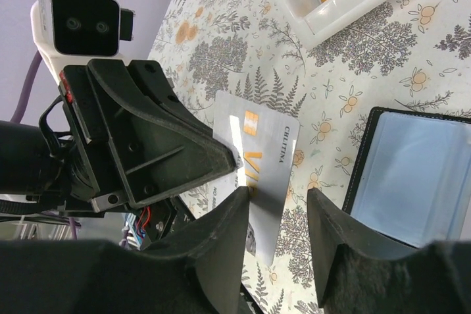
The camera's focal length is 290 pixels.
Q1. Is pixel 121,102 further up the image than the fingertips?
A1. yes

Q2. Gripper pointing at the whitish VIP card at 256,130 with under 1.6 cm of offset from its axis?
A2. no

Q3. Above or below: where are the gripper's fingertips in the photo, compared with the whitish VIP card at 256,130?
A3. below

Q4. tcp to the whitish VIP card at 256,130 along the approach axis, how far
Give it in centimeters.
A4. approx. 2 cm

